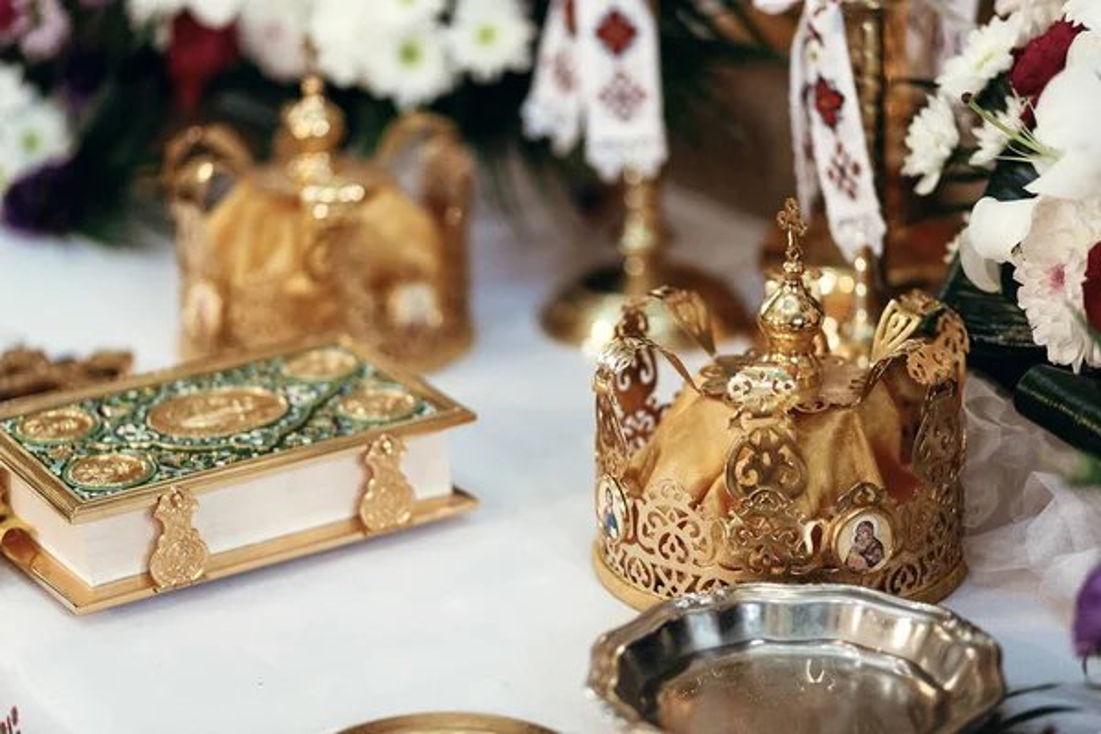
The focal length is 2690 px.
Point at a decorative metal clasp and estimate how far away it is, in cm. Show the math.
Pixel: (177, 544)
Edge pixels: (177, 487), (177, 588)
Size in pixels = 588 − 487 = 101 px
Physical size ≈ 5.3 cm
Depth = focal length × physical size / size in pixels = 2690 × 5.3 / 101 = 141.2 cm
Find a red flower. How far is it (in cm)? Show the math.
Pixel: (199, 57)
Edge pixels: (182, 107), (208, 28)
Size in pixels = √((208 − 182)² + (107 − 28)²) = 83 px
Physical size ≈ 5.9 cm
Depth = focal length × physical size / size in pixels = 2690 × 5.9 / 83 = 191.2 cm
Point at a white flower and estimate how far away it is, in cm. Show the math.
Pixel: (931, 144)
Edge pixels: (920, 193), (942, 98)
Size in pixels = √((942 − 920)² + (193 − 98)²) = 98 px
Physical size ≈ 5.3 cm
Depth = focal length × physical size / size in pixels = 2690 × 5.3 / 98 = 145.5 cm
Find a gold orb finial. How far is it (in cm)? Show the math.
Pixel: (793, 312)
Edge pixels: (789, 199), (800, 389)
Size in pixels = √((800 − 789)² + (389 − 199)²) = 190 px
Physical size ≈ 9.8 cm
Depth = focal length × physical size / size in pixels = 2690 × 9.8 / 190 = 138.7 cm
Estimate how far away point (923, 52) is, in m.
1.703
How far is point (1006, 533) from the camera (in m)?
1.437
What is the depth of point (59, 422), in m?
1.485
